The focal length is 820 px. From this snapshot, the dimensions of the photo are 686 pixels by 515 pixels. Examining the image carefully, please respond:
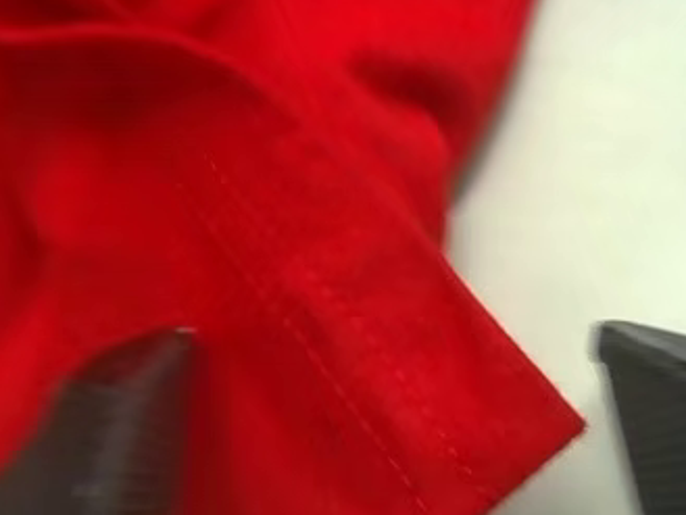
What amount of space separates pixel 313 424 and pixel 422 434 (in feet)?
0.04

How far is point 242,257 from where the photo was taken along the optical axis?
95 millimetres

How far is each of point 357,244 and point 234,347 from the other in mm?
18

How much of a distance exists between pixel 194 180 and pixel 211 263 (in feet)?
0.03

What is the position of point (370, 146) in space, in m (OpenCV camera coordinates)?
(0.003, -0.013, 0.100)

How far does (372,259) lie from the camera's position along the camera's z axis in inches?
3.64

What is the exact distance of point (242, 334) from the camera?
9.4 centimetres

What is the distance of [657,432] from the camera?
3.21 inches

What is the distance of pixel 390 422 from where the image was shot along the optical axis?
89 mm

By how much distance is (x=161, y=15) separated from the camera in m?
0.11

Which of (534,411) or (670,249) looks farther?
(670,249)

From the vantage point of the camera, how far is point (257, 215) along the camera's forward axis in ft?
0.31

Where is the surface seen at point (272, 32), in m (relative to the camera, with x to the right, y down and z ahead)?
(-0.009, -0.029, 0.105)

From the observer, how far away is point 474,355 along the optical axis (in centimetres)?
8.9

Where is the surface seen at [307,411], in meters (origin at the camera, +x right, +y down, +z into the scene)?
(-0.004, 0.017, 0.092)

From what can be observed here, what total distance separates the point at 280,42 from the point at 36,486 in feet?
0.21

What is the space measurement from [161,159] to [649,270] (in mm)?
71

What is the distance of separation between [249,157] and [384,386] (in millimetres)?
31

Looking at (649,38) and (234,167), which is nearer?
(234,167)

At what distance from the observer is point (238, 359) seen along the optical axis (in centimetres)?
9.4

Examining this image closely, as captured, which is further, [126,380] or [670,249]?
[670,249]
